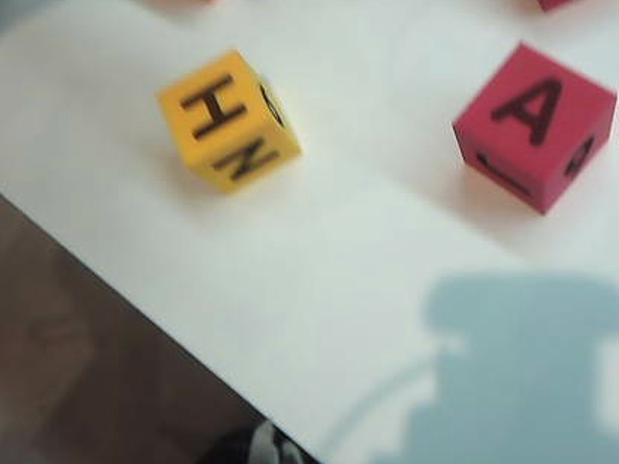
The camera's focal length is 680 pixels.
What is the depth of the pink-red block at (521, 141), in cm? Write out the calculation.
Physical span ≈ 6.3 cm
Edges: (491, 179), (577, 73)
Span in pixels = sqrt((577 - 491)^2 + (179 - 73)^2) = 136 px
Depth = focal length * physical span / span in pixels = 680 * 6.3 / 136 = 31.5 cm
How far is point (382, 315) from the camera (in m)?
0.34
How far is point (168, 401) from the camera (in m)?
1.19
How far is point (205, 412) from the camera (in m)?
1.16
